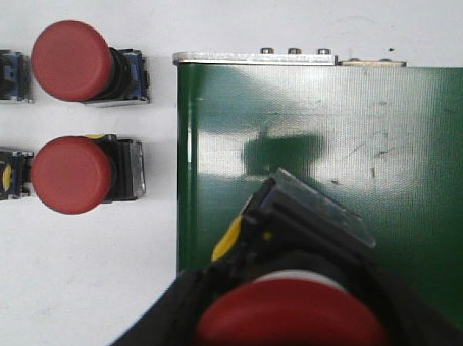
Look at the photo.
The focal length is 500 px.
Operator: If the photo is trimmed a little at a time from the top, which of the yellow button @ <224, 245> or the red button @ <70, 170> gets cut off first?
Robot: the red button
Operator: If I'm facing the camera, should I look to my left or right of the yellow button @ <224, 245> to find the red button @ <70, 170>?
Robot: right
Operator: If I push the red button @ <70, 170> from its right side, will it move toward the centre or away from the centre of the photo?
Robot: away from the centre
Operator: Would the yellow button @ <224, 245> take up less of the picture if it were relocated to the red button @ <70, 170>'s position?
Robot: yes
Operator: After turning the picture upside down, would the red button @ <70, 170> end up nearer the top edge than the yellow button @ <224, 245>?
Robot: no
Operator: Which wording, farther from or closer to, turns 'the yellow button @ <224, 245> is ___ the lens than the red button @ <70, 170>' into an incorrect statement?
Robot: farther from
